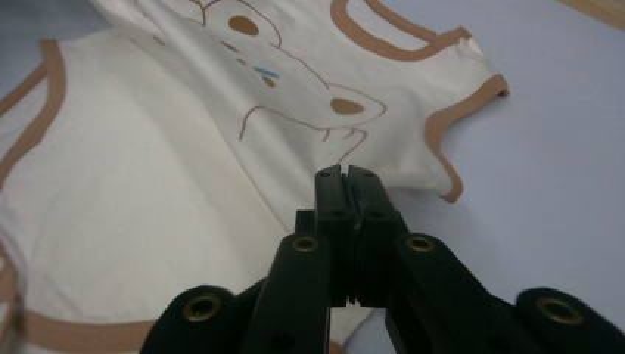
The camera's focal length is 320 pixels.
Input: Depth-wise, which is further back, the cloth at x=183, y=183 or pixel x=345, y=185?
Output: the cloth at x=183, y=183
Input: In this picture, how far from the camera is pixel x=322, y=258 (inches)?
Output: 2.6in
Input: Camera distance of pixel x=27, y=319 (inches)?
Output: 5.9in
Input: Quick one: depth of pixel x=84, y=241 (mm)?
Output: 170mm
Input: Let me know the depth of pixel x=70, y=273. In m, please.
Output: 0.161m
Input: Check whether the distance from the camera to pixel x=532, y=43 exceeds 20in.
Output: no
